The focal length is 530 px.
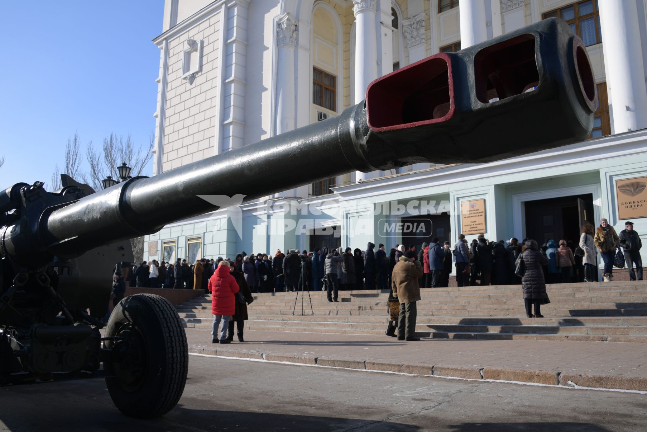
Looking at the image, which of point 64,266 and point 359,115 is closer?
point 359,115

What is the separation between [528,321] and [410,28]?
18.6 metres

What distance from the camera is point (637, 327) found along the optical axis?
8883mm

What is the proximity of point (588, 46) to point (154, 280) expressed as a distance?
1948 cm

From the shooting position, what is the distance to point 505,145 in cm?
195

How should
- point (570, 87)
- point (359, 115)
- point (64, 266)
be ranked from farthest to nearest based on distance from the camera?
1. point (64, 266)
2. point (359, 115)
3. point (570, 87)

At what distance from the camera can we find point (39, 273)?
389 centimetres

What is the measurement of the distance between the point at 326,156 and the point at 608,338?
8333 mm

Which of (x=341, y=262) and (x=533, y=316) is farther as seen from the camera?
(x=341, y=262)

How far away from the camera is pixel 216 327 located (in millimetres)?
10445

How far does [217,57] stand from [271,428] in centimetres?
2602

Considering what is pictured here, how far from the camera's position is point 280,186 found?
2.59 meters

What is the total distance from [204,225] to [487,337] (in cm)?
1896

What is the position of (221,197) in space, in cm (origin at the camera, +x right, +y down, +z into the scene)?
(-54, -10, 283)

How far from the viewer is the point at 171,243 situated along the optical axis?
91.6ft

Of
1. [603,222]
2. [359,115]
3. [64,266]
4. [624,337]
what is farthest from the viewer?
[603,222]

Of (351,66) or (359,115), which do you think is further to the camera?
(351,66)

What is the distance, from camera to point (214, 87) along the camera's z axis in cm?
2741

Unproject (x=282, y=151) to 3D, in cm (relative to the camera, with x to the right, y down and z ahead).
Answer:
(-20, -30, 253)

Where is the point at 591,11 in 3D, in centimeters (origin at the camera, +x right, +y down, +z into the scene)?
(999, -760, 1970)

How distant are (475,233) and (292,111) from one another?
11017 millimetres

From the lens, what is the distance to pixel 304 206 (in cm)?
2397

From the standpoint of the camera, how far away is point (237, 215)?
84.5ft
